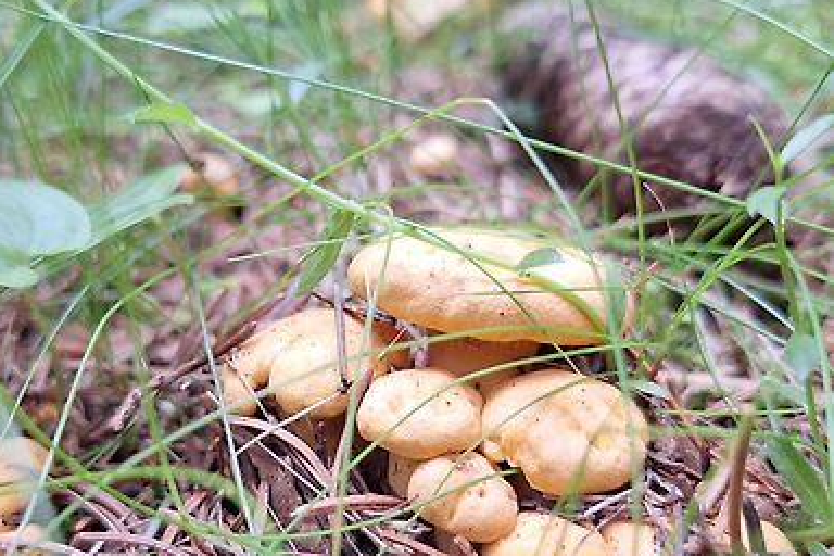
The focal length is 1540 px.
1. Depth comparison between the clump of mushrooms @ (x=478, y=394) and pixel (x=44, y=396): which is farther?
pixel (x=44, y=396)
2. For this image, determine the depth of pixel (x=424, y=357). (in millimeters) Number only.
278
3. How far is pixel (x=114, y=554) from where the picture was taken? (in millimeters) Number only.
269
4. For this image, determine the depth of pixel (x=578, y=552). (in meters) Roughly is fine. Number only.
0.25
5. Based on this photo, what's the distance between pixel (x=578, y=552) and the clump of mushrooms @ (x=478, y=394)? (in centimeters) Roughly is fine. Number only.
3
